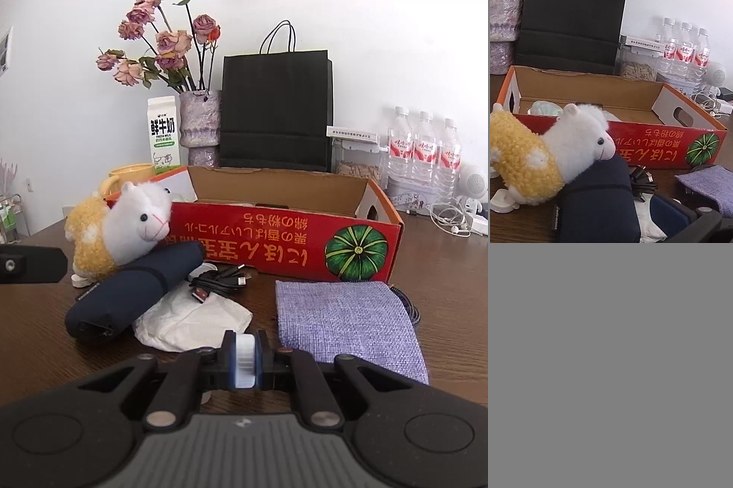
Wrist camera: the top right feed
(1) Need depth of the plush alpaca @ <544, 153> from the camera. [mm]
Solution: ~220 mm.
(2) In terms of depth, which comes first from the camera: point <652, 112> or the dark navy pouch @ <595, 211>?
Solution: The dark navy pouch @ <595, 211>.
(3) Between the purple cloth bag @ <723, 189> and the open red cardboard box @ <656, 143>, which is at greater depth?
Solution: The open red cardboard box.
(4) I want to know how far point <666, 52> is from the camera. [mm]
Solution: ~733 mm.
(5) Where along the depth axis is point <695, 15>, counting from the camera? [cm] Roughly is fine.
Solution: ~75 cm.
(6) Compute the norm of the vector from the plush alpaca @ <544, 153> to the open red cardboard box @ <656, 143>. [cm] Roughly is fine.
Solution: ~16 cm.
